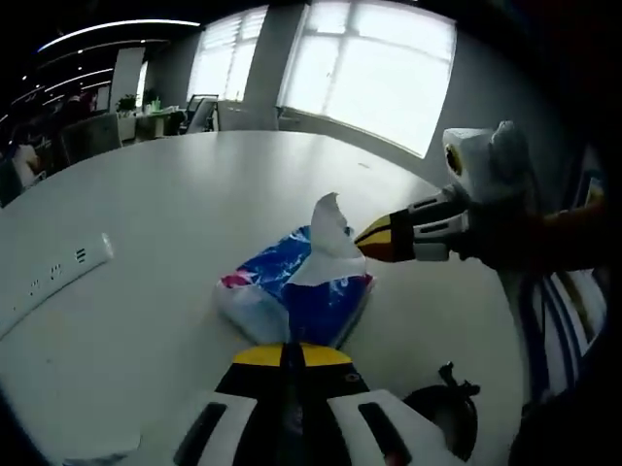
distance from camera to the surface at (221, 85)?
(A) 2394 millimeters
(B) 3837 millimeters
(A) 2394 millimeters

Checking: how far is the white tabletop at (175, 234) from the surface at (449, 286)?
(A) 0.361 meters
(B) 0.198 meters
(A) 0.361 meters

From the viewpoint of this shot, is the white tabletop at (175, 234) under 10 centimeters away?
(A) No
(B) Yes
(A) No

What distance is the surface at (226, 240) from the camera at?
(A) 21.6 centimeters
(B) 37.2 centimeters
(A) 21.6 centimeters

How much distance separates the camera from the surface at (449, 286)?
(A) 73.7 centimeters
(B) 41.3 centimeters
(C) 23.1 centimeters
(C) 23.1 centimeters

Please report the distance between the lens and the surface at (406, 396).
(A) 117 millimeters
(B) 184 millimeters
(A) 117 millimeters

